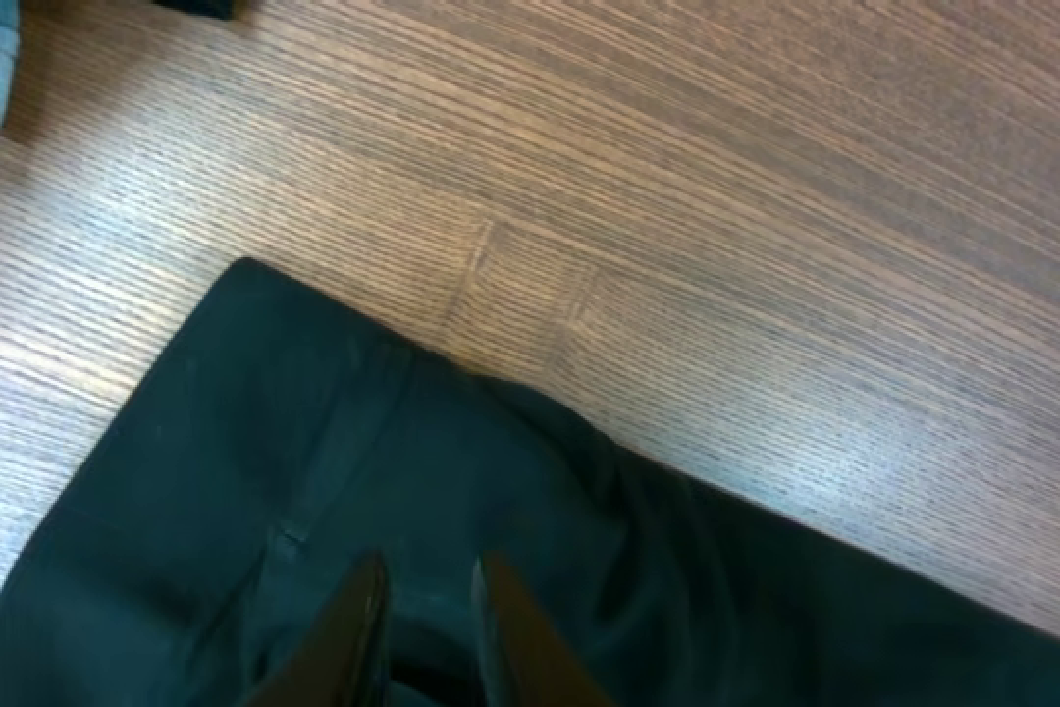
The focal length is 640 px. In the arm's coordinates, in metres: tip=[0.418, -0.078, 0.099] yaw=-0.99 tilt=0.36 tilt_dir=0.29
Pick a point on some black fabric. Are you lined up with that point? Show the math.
Black fabric: at (395, 452)
Spot straight below the gripper: (398, 427)
Error right in the image ≈ -0.001 m
Error up in the image ≈ -0.009 m
Image right, in the arm's axes = (cos(yaw), sin(yaw)) = (cos(-0.99), sin(-0.99)) = (0.549, -0.836)
Image up, in the arm's axes = (-sin(yaw), cos(yaw)) = (0.836, 0.549)
Move = error right × image right + error up × image up = -0.001 × (0.549, -0.836) + (-0.009) × (0.836, 0.549) = (-0.008, -0.004) m
Target = tip + move = (0.418, -0.078) + (-0.008, -0.004) = (0.410, -0.082) m
Length of the move = √((-0.008)² + (-0.004)²) = 0.009 m
Lined up (within 0.02 m)? 0.009 < 0.02, so yes
